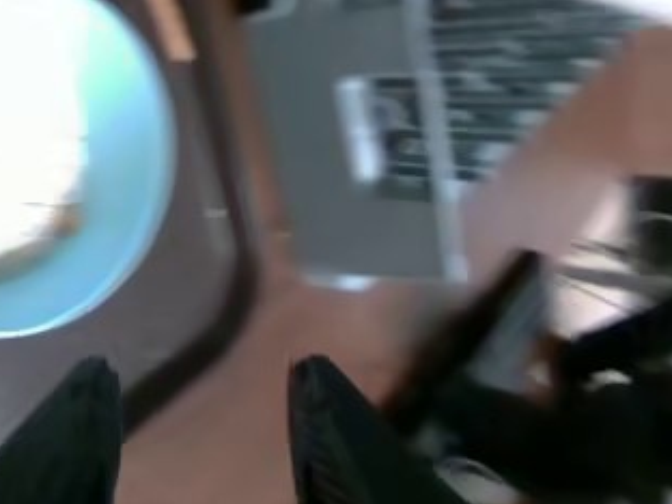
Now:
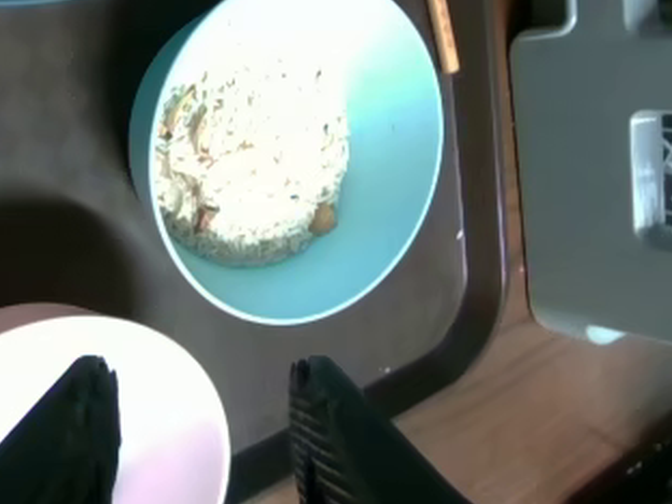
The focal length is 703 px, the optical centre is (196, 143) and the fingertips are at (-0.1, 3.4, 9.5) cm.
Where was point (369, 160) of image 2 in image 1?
[102, 158]
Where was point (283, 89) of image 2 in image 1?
[4, 98]
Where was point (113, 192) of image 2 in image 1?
out of view
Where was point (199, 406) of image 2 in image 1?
out of view
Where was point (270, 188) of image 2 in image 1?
[5, 199]
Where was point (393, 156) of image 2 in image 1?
[119, 151]
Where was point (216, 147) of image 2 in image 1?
out of view
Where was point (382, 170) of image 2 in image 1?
[113, 166]
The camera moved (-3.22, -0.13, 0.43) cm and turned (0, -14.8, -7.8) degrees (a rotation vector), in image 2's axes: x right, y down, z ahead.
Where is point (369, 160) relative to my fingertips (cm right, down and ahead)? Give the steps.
Match in image 1: (102, 158)
Lens distortion: small
Corrected for the turn = (102, 158) rotated by (0, 14.8, 7.8) degrees = (283, 158)
Disparity in x = 283 − 369 = -86 px
Pixels from centre = 283 − 196 = 87 px
Depth = (focal length × move right − pixels from centre × move ahead) / disparity = (703 × (-3.22) − 87 × 0.43) / (-86) = (-2263.66 − 37.41) / (-86) = -2301.07 / (-86) = 26.8 cm
Right of the camera = (x − centre x) × depth / focal length = (369 − 196) × 26.8 / 703 = 6.6 cm
Down from the camera = (y − centre y) × depth / focal length = (160 − 143) × 26.8 / 703 = 0.6 cm
From the fingertips = (right, down, depth) − fingertips = (6.6, 0.6, 26.8) − (-0.1, 3.4, 9.5) = (6.7, -2.8, 17.3) cm
Between the fingers? no
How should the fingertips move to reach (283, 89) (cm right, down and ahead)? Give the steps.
Match in image 1: (4, 98)
Lens distortion: small
Corrected for the turn = (4, 98) rotated by (0, 14.8, 7.8) degrees = (197, 87)
Disparity in x = 197 − 283 = -86 px
Pixels from centre = 197 − 196 = 1 px
Depth = (focal length × move right − pixels from centre × move ahead) / disparity = (703 × (-3.22) − 1 × 0.43) / (-86) = (-2263.66 − 0.43) / (-86) = -2264.09 / (-86) = 26.3 cm
Right of the camera = (x − centre x) × depth / focal length = (283 − 196) × 26.3 / 703 = 3.3 cm
Down from the camera = (y − centre y) × depth / focal length = (89 − 143) × 26.3 / 703 = -2.0 cm
From the fingertips = (right, down, depth) − fingertips = (3.3, -2.0, 26.3) − (-0.1, 3.4, 9.5) = (3.4, -5.4, 16.8) cm
Between the fingers? no
